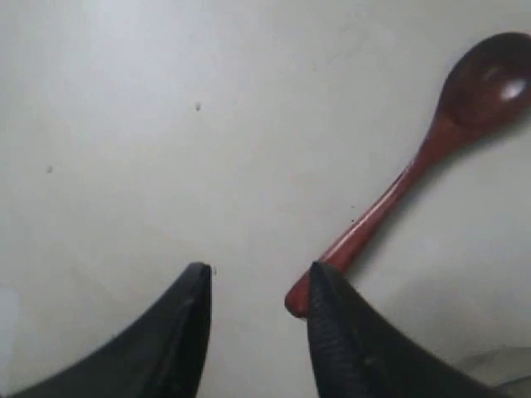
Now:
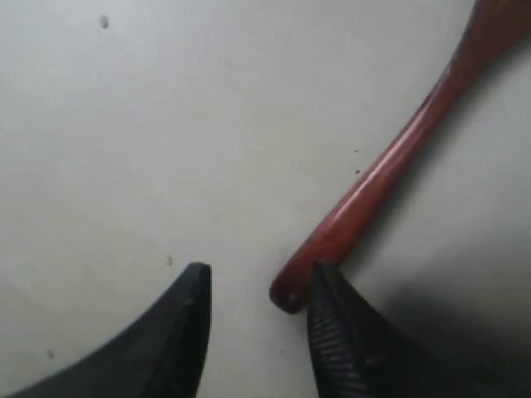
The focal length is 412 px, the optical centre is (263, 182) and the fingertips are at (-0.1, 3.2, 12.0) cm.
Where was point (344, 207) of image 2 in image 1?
[342, 241]
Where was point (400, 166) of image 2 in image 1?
[380, 218]
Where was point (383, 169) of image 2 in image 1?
[368, 219]
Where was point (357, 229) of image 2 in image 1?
[350, 257]
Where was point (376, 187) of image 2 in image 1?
[363, 230]
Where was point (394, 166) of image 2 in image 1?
[376, 217]
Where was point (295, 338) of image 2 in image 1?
[302, 340]
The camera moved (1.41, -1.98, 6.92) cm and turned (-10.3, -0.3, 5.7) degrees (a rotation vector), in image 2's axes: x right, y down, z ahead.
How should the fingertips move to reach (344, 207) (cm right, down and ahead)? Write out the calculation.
Same point in image 1: (342, 241)
Lens distortion: small
Without the rotation = (342, 241) rotated by (10.3, 0.3, -5.7) degrees = (345, 158)
Shift in y = 158 - 207 = -49 px
Pixels from centre = 158 - 182 = -24 px
Depth = (focal length * move down - pixels from centre * move ahead) / shift = (412 * (-1.98) - (-24) * 6.92) / (-49) = (-815.76 - (-166.08)) / (-49) = -649.68 / (-49) = 13.3 cm
Right of the camera = (x - centre x) * depth / focal length = (344 - 263) * 13.3 / 412 = 2.6 cm
Down from the camera = (y - centre y) * depth / focal length = (207 - 182) * 13.3 / 412 = 0.8 cm
Offset = (right, down, depth) - fingertips = (2.6, 0.8, 13.3) - (-0.1, 3.2, 12.0) = (2.7, -2.4, 1.3) cm
Between the fingers? no
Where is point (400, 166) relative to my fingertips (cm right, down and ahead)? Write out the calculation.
Same point in image 1: (380, 218)
Lens distortion: small
Without the rotation = (380, 218) rotated by (10.3, 0.3, -5.7) degrees = (382, 132)
Shift in y = 132 - 166 = -34 px
Pixels from centre = 132 - 182 = -50 px
Depth = (focal length * move down - pixels from centre * move ahead) / shift = (412 * (-1.98) - (-50) * 6.92) / (-34) = (-815.76 - (-346)) / (-34) = -469.76 / (-34) = 13.8 cm
Right of the camera = (x - centre x) * depth / focal length = (400 - 263) * 13.8 / 412 = 4.6 cm
Down from the camera = (y - centre y) * depth / focal length = (166 - 182) * 13.8 / 412 = -0.5 cm
Offset = (right, down, depth) - fingertips = (4.6, -0.5, 13.8) - (-0.1, 3.2, 12.0) = (4.7, -3.7, 1.8) cm
Between the fingers? no
